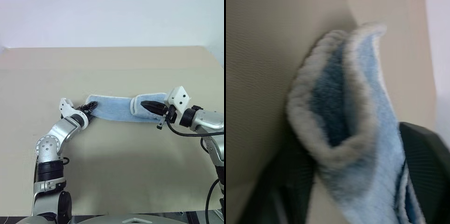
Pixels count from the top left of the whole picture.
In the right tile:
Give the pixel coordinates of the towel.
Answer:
(351,140)

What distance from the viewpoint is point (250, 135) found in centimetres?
7.0

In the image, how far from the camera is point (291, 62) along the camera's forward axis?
81 mm

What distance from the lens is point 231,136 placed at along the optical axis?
0.066m

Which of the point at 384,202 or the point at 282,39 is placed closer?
the point at 282,39

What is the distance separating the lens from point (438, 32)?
0.463 m

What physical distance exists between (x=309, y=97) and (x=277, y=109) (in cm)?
1.5

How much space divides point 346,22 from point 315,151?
8.3cm

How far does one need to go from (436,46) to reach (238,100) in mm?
563

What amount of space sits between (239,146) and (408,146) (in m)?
0.070

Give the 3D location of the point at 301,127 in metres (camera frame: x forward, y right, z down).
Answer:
(0.075, -0.015, 0.007)

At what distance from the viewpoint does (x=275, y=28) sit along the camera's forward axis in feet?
0.245

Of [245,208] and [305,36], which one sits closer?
[245,208]

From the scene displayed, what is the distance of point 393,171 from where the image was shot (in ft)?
0.482

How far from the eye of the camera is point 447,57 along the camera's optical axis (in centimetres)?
52.5

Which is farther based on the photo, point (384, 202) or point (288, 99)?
point (384, 202)

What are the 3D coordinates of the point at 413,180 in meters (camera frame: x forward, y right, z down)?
(0.078, 0.033, 0.030)

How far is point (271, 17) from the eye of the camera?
0.240ft
